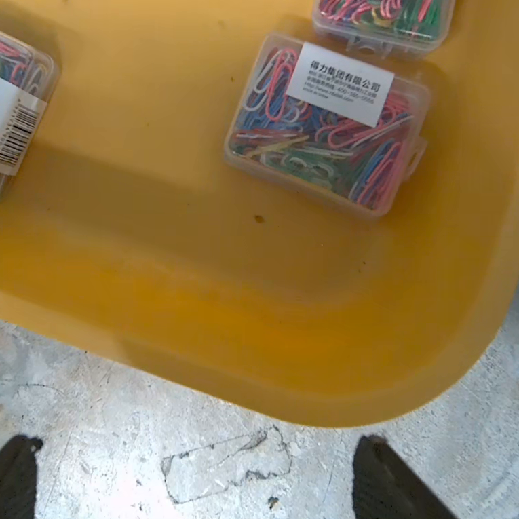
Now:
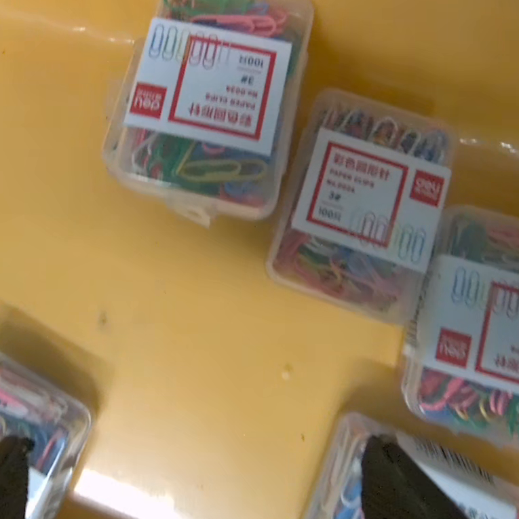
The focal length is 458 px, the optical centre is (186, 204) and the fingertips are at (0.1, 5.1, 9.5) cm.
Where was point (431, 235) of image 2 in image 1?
out of view
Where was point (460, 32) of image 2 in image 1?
out of view
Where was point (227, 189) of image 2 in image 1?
out of view
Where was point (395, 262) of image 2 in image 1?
out of view
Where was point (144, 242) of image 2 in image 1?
out of view
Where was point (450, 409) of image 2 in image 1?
[347, 19]
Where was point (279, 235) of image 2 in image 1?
out of view
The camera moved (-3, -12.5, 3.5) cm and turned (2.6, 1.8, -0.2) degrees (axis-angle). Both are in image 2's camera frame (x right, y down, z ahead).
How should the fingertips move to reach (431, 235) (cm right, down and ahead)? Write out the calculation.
In image 1: out of view, so can't triangulate
Depth by eye ≈ 15.4 cm
Right of the camera = (x - centre x) · depth / focal length = (431 - 186) · 15.4 / 458 = 8.2 cm
Down from the camera = (y - centre y) · depth / focal length = (235 - 204) · 15.4 / 458 = 1.0 cm
From the fingertips = (right, down, depth) - fingertips = (8.2, 1.0, 15.4) - (0.1, 5.1, 9.5) = (8.1, -4.1, 5.9) cm
Would the fingertips close on that exact spot? no
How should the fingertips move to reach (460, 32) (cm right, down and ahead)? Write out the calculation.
In image 1: out of view, so can't triangulate
Depth by eye ≈ 13.9 cm
Right of the camera ≈ 8.3 cm
Down from the camera ≈ -4.9 cm
From the fingertips = (right, down, depth) - fingertips = (8.3, -4.9, 13.9) - (0.1, 5.1, 9.5) = (8.2, -10.0, 4.4) cm
Would the fingertips close on that exact spot? no
